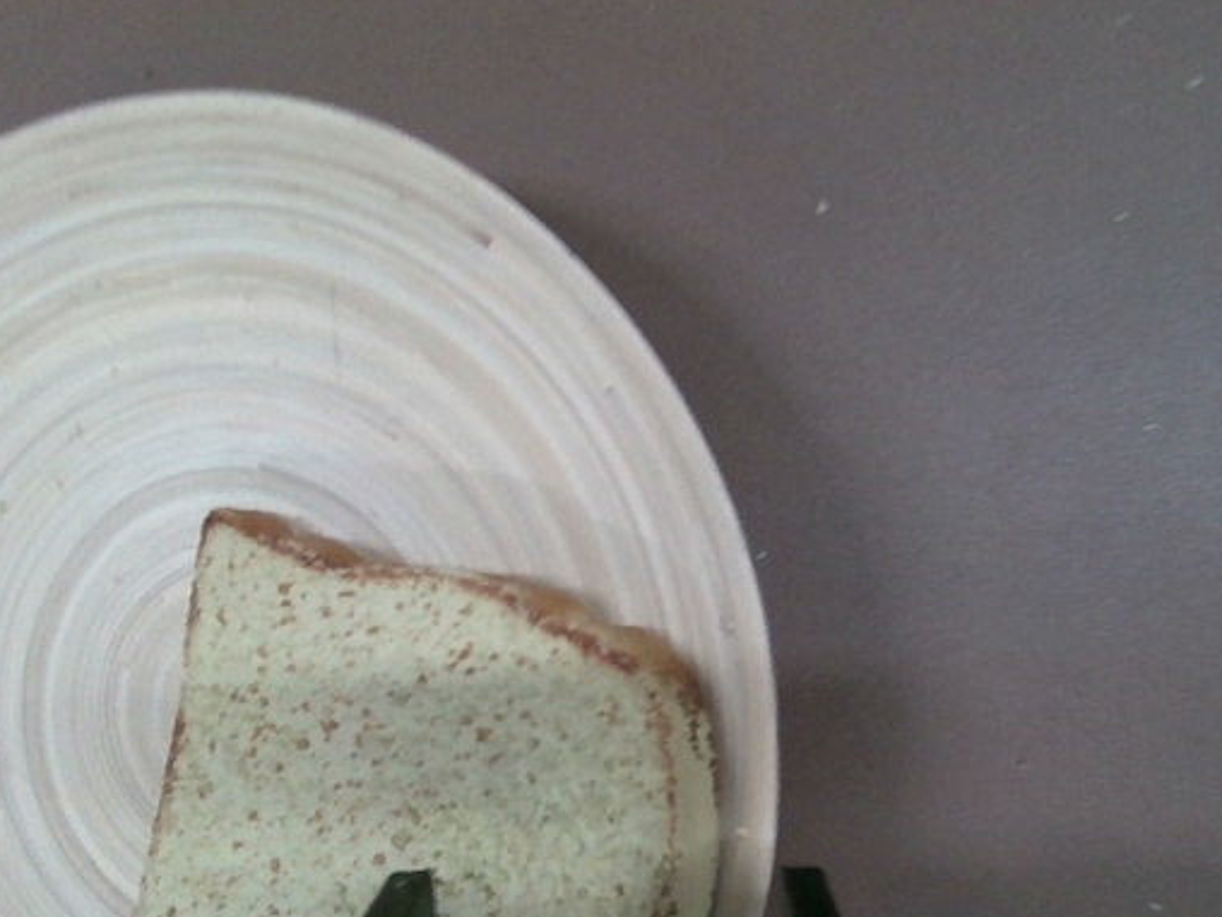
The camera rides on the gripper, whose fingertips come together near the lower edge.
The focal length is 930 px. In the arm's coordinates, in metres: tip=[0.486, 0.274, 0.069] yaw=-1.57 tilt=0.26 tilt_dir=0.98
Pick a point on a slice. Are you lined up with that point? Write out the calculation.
Slice: pixel (386, 718)
Going straight down, the gripper lands at: (643, 864)
Error right in the picture ~ -0.062 m
Error up in the picture ~ 0.028 m
Picture right, in the arm's axes = (cos(yaw), sin(yaw)) = (cos(-1.57), sin(-1.57)) = (0.001, -1.000)
Picture up, in the arm's axes = (-sin(yaw), cos(yaw)) = (1.000, 0.001)
Move = error right * picture right + error up * picture up = -0.062 * (0.001, -1.000) + 0.028 * (1.000, 0.001) = (0.028, 0.062) m
Target = tip + move = (0.486, 0.274) + (0.028, 0.062) = (0.514, 0.336) m
Length of the move = sqrt(0.028**2 + 0.062**2) = 0.068 m
Lined up (within 0.02 m)? 0.068 >= 0.02, so no
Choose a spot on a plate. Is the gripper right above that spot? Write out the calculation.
Plate: pixel (176, 304)
Going straight down, the gripper lands at: (643, 864)
Error right in the picture ~ -0.125 m
Error up in the picture ~ 0.132 m
Picture right, in the arm's axes = (cos(yaw), sin(yaw)) = (cos(-1.57), sin(-1.57)) = (0.001, -1.000)
Picture up, in the arm's axes = (-sin(yaw), cos(yaw)) = (1.000, 0.001)
Move = error right * picture right + error up * picture up = -0.125 * (0.001, -1.000) + 0.132 * (1.000, 0.001) = (0.132, 0.125) m
Target = tip + move = (0.486, 0.274) + (0.132, 0.125) = (0.618, 0.399) m
Length of the move = sqrt(0.132**2 + 0.125**2) = 0.182 m
Lined up (within 0.02 m)? 0.182 >= 0.02, so no
